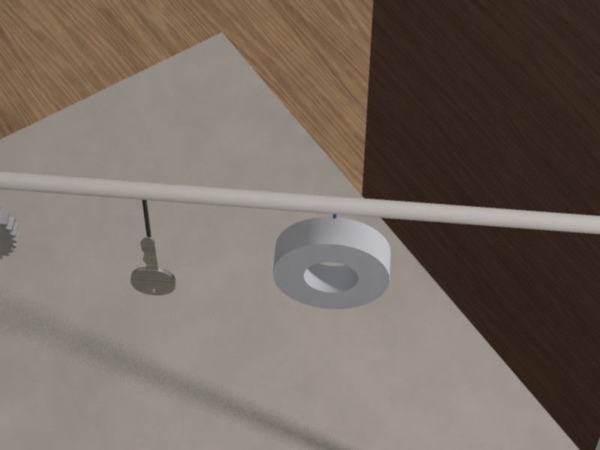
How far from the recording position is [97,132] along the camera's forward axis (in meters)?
1.490

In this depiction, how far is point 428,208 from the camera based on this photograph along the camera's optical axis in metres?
0.900

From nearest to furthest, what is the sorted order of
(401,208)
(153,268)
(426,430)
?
(401,208), (153,268), (426,430)

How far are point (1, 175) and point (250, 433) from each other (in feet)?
1.511

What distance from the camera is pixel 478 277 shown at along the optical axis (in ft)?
5.884

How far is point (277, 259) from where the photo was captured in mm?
923

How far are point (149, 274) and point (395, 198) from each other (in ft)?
3.077

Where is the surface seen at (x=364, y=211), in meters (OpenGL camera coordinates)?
(0.036, 0.008, -0.902)

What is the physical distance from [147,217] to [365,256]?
0.426 feet

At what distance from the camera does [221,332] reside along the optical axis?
136.3 cm

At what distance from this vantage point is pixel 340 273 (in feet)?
3.126

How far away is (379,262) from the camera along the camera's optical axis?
91.7cm

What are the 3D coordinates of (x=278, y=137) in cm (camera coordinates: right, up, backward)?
(-2.0, 8.1, -148.7)

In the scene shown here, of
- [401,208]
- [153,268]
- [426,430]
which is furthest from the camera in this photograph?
[426,430]

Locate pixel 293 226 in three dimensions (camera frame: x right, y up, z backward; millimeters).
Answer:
(-4, -1, -924)

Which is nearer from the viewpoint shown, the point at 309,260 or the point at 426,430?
the point at 309,260

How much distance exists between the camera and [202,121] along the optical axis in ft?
4.916

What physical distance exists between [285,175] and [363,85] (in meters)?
1.311

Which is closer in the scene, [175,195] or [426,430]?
[175,195]

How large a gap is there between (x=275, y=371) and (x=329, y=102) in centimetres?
143.0

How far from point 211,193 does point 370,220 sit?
0.539m

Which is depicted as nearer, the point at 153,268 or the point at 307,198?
the point at 307,198

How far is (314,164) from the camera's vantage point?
146.9cm
